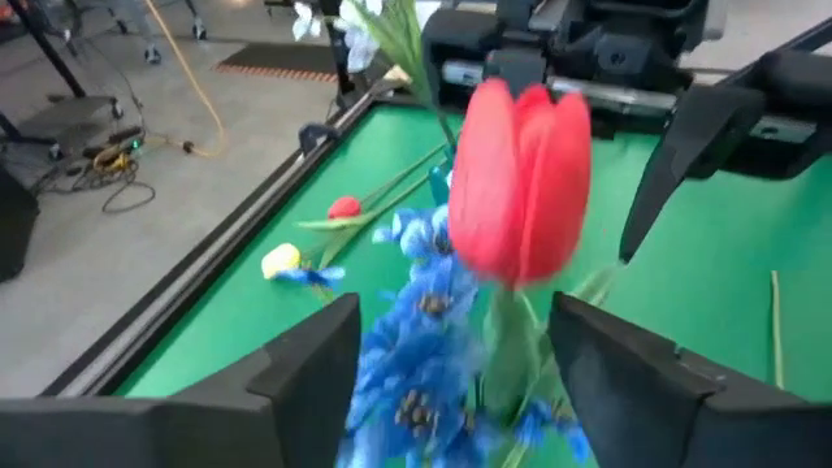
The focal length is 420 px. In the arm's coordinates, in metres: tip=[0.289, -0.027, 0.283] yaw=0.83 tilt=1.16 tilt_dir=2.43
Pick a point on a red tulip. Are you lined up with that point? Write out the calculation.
Red tulip: at (520, 176)
Where the gripper would land if lowered vertically: below the image
Gap right in the image ≈ 0.015 m
Gap up in the image ≈ 0.011 m
Image right, in the arm's axes = (cos(yaw), sin(yaw)) = (cos(0.83), sin(0.83)) = (0.675, 0.738)
Image up, in the arm's axes = (-sin(yaw), cos(yaw)) = (-0.738, 0.675)
Move = gap right · image right + gap up · image up = 0.015 · (0.675, 0.738) + 0.011 · (-0.738, 0.675) = (0.002, 0.018) m
Target = tip + move = (0.289, -0.027) + (0.002, 0.018) = (0.291, -0.009) m
Length of the move = √(0.002² + 0.018²) = 0.018 m
Lined up (within 0.02 m)? 0.018 < 0.02, so yes
